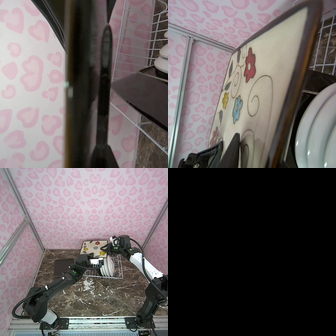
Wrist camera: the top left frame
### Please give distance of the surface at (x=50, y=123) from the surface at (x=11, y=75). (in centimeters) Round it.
18 cm

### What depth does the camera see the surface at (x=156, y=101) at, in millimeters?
140 mm

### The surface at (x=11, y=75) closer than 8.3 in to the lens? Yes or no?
no

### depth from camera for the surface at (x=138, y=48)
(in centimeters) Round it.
50 cm

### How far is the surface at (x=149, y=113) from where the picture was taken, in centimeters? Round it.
14 cm

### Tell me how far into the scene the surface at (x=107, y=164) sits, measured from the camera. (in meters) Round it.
0.08 m

